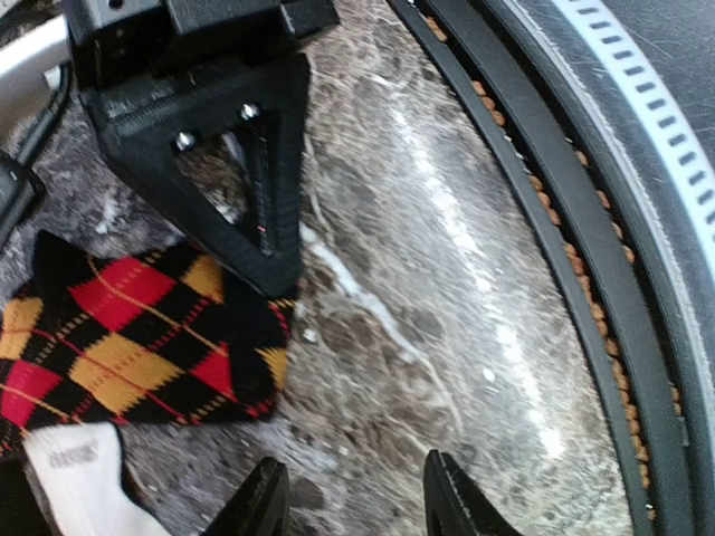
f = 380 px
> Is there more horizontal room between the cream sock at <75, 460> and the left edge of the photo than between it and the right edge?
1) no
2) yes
1
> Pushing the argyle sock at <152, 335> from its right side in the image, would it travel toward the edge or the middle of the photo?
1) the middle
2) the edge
2
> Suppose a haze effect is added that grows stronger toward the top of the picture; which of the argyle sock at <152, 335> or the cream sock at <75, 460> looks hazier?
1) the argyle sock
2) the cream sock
1
